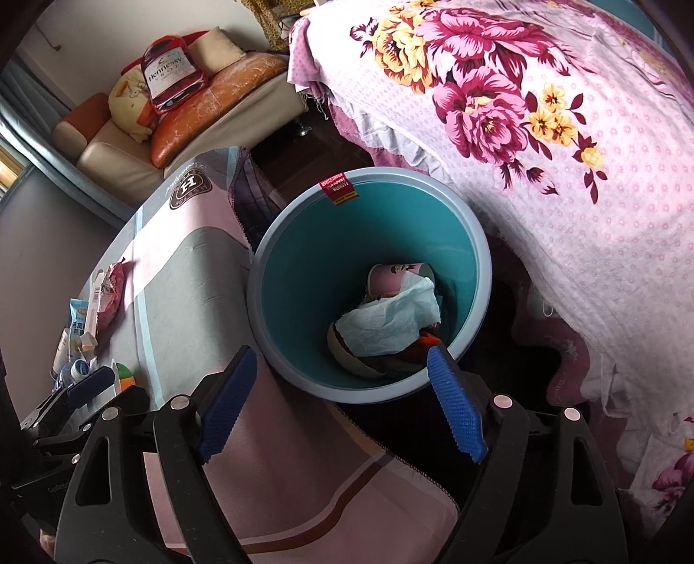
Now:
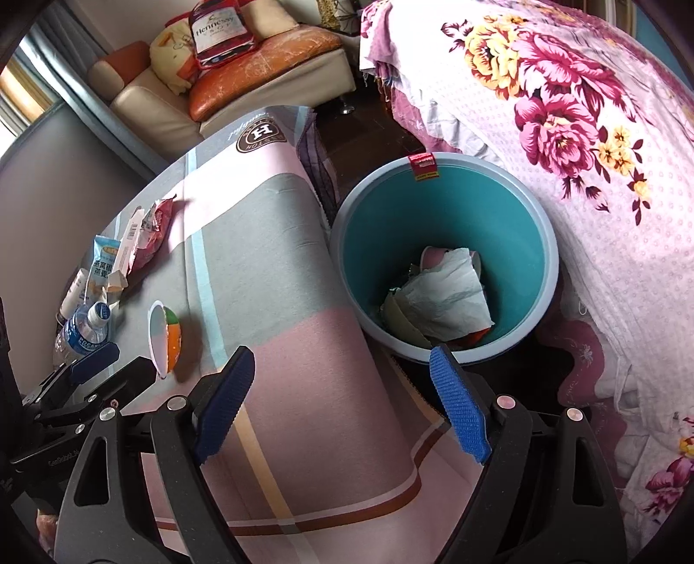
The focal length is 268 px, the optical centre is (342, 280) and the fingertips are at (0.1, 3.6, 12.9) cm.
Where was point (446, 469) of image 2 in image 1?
[381, 504]
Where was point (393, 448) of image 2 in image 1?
[293, 489]
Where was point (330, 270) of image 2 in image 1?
[234, 322]
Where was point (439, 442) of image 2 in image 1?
[377, 476]
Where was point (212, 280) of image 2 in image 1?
[152, 337]
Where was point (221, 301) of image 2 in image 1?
[158, 356]
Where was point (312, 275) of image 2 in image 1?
[215, 330]
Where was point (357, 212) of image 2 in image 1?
[274, 253]
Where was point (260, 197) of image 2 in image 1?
[181, 255]
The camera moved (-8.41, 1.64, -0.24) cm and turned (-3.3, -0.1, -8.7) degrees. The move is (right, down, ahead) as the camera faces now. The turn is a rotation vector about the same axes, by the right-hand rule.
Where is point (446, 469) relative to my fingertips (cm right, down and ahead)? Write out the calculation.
In image 1: (381, 504)
Lens distortion: too large to triangulate
Depth ~ 18.3 cm
Right of the camera ~ 9.4 cm
Down from the camera ~ 17.1 cm
From the fingertips = (right, down, depth) - fingertips = (9.4, 17.1, 18.3) - (0.1, 3.6, 12.9) = (9.3, 13.5, 5.4) cm
Would the fingertips close on that exact spot? no
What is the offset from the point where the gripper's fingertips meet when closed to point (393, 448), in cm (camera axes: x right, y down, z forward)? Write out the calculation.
In image 1: (293, 489)
Lens distortion: too large to triangulate
Depth ~ 14.4 cm
Right of the camera ~ 3.2 cm
Down from the camera ~ 10.8 cm
From the fingertips = (right, down, depth) - fingertips = (3.2, 10.8, 14.4) - (0.1, 3.6, 12.9) = (3.1, 7.2, 1.5) cm
Would the fingertips close on that exact spot? no
